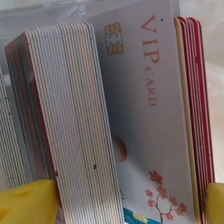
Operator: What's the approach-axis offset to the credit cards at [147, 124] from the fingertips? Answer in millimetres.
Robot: ~13 millimetres.
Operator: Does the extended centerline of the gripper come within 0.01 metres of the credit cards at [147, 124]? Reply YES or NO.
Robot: NO.
